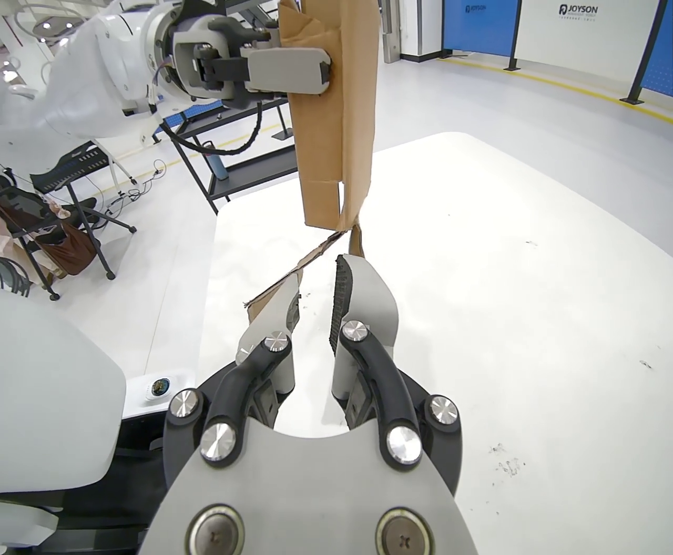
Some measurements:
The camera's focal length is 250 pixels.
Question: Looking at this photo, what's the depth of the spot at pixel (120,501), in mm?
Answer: 502

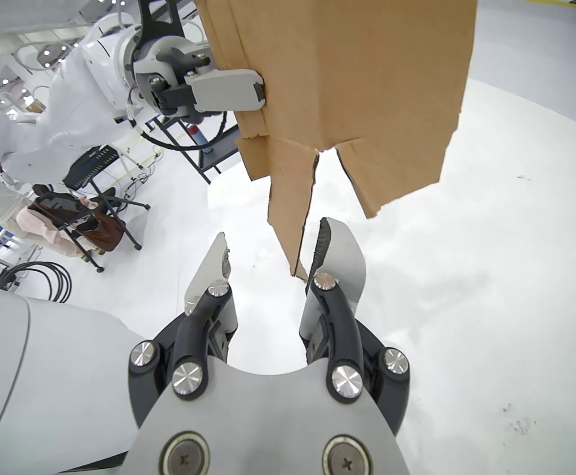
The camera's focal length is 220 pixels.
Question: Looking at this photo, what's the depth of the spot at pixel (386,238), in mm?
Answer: 277

